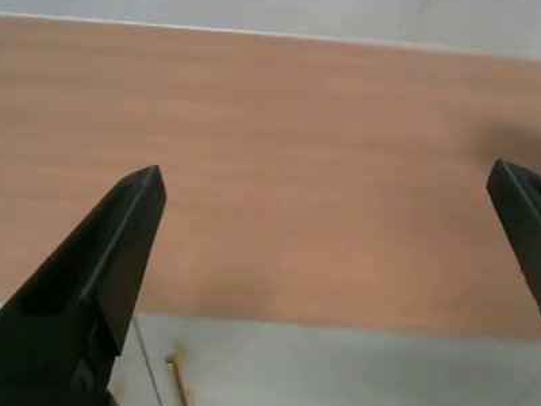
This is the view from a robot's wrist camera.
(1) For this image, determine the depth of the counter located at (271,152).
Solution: 448 mm
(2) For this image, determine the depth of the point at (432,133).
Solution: 489 mm
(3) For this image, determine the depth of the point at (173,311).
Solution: 321 mm
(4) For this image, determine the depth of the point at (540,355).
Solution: 344 mm
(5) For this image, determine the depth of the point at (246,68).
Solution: 581 mm
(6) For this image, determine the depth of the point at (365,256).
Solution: 353 mm
